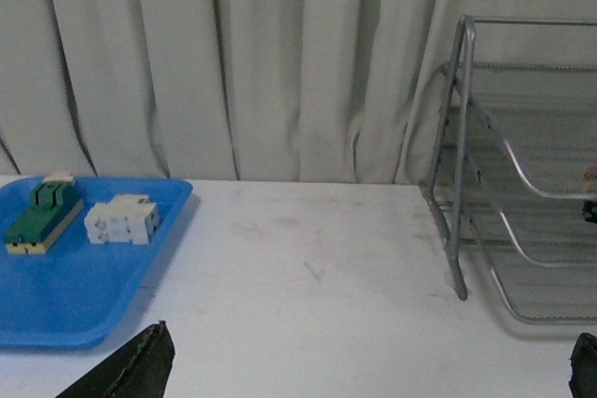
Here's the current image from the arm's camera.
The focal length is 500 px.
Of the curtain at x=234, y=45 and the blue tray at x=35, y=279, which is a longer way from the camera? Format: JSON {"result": "curtain"}
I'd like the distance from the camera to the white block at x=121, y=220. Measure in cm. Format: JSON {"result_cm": 59.1}
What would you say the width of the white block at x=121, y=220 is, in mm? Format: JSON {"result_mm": 86}
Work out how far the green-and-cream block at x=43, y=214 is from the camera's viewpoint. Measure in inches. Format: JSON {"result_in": 23.8}
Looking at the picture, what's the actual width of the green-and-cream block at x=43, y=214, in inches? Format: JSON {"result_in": 2.2}
